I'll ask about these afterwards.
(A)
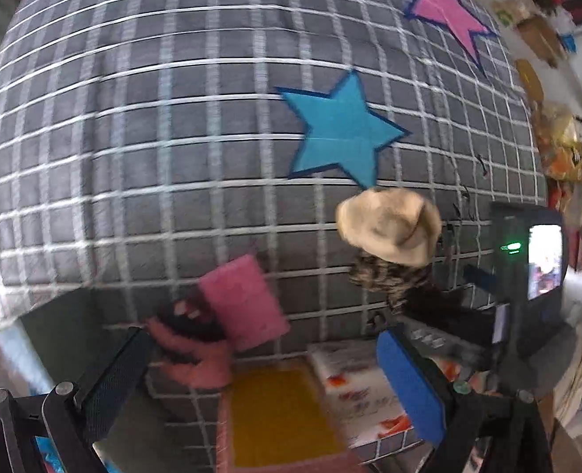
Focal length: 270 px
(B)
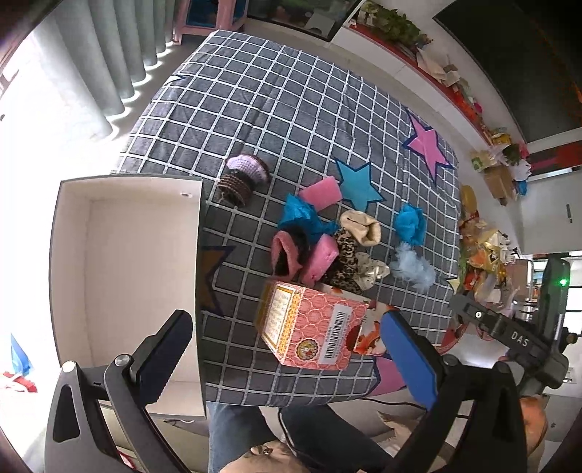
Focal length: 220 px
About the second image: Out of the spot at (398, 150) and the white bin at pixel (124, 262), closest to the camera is the white bin at pixel (124, 262).
